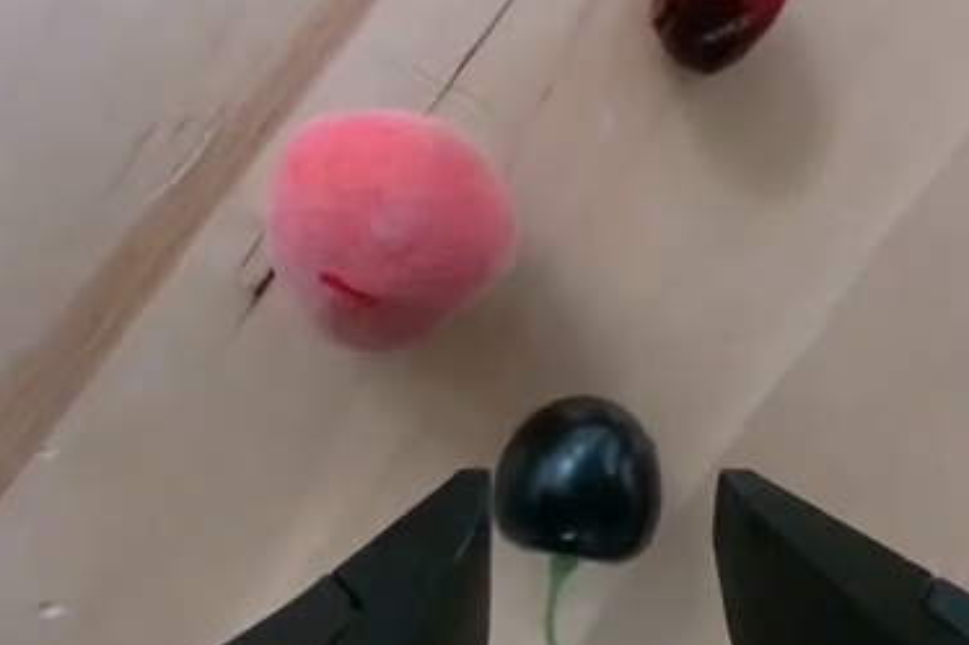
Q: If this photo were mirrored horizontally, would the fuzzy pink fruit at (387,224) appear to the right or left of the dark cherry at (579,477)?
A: Right
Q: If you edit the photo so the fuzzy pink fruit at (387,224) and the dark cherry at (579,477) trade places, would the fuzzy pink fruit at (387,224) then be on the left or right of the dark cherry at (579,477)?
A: Right
